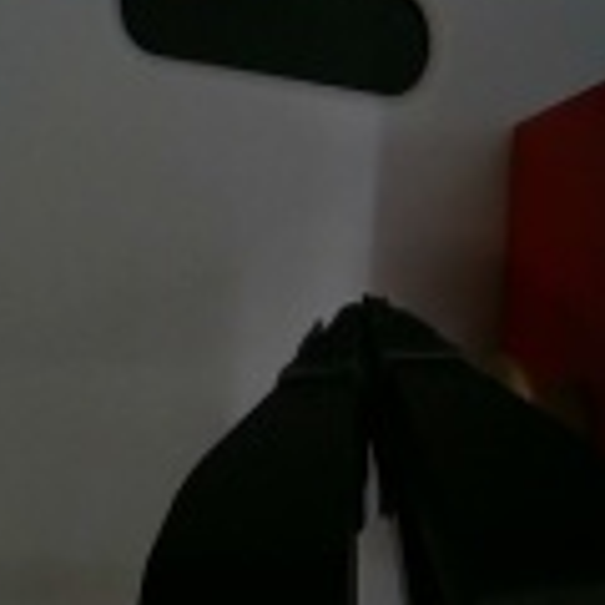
Tell me if the spot at x=259, y=264 is beyond 20 centimeters from the camera.
=> Yes
How far is the spot at x=214, y=7 from where the picture was taken?
=> 24 centimeters
how far is it the spot at x=471, y=254 to the spot at x=27, y=108
=> 14 centimeters
Report the depth value at the spot at x=17, y=184.
=> 23 centimeters
